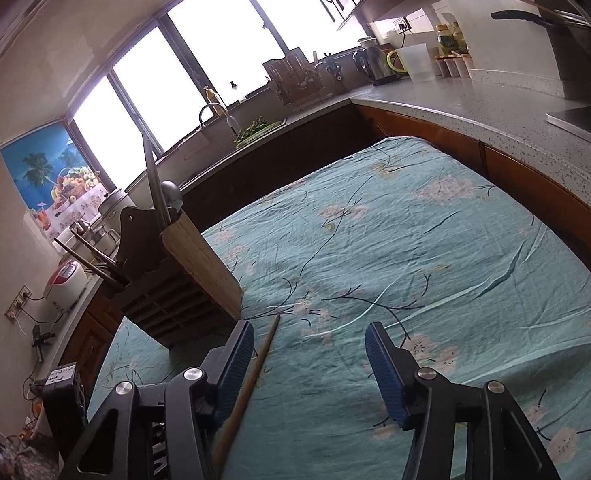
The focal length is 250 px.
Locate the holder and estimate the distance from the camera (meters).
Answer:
(197, 267), 0.257 meters

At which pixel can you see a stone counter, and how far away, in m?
[485,105], 0.321 m

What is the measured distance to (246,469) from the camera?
0.438ft

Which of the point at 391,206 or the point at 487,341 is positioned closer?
the point at 487,341

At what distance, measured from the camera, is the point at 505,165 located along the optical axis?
25.3 centimetres

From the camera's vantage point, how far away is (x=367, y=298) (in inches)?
8.55

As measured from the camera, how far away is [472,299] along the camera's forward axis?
0.16 meters

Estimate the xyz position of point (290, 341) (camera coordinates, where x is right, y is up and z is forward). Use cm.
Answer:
(-0.5, -9.6, 22.4)

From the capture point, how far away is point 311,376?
18.3cm

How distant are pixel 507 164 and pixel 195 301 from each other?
1.479 feet

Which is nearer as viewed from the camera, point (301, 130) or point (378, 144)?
point (378, 144)

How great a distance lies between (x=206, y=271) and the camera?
0.884 feet

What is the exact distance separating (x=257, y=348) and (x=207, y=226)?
1.29 meters

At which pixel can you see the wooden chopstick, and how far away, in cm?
(258, 368), 21.5 cm

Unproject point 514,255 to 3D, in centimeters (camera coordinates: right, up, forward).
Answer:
(19.5, -0.8, 15.8)

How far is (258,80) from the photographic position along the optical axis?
1.58 metres

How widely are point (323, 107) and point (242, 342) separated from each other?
50.53 inches

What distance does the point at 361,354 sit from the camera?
177mm

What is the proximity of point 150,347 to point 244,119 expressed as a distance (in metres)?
1.59

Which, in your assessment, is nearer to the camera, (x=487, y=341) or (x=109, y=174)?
(x=487, y=341)
